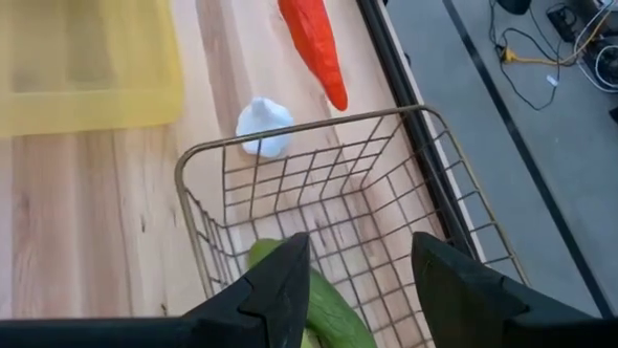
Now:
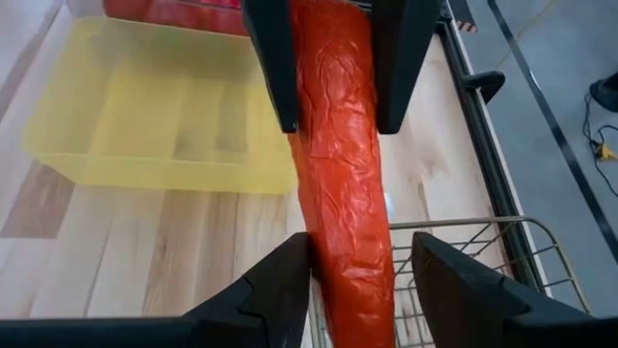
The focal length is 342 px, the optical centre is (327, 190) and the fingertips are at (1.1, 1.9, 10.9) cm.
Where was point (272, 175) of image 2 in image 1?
[156, 101]
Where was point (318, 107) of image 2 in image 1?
out of view
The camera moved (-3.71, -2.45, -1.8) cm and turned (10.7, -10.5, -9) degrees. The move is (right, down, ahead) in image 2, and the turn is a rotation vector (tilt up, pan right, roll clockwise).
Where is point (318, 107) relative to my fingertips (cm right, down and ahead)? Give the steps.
Match in image 1: out of view, so can't triangulate
Depth ≈ 10.2 cm
Right of the camera = (x − centre x) × depth ÷ focal length = (318 − 327) × 10.2 ÷ 342 = -0.3 cm
Down from the camera = (y − centre y) × depth ÷ focal length = (107 − 190) × 10.2 ÷ 342 = -2.5 cm
From the fingertips = (right, down, depth) − fingertips = (-0.3, -2.5, 10.2) − (1.1, 1.9, 10.9) = (-1.4, -4.4, -0.7) cm
Between the fingers? no
